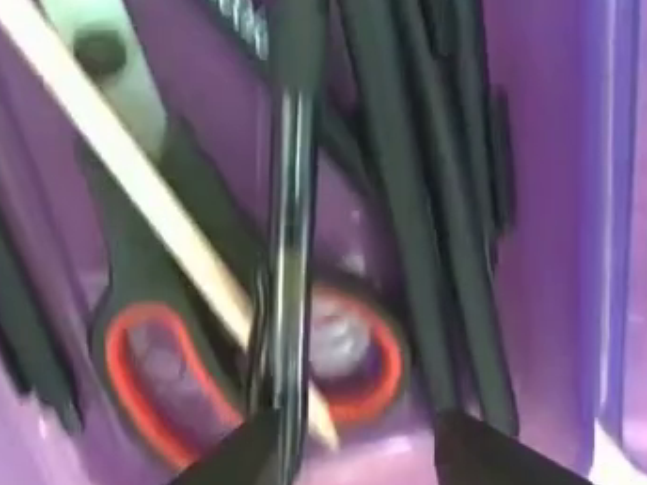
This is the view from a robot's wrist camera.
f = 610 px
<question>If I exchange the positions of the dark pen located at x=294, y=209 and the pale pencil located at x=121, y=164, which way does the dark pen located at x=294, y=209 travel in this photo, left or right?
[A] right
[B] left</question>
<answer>B</answer>
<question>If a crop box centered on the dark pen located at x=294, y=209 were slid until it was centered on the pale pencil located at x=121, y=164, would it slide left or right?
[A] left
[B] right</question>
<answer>A</answer>
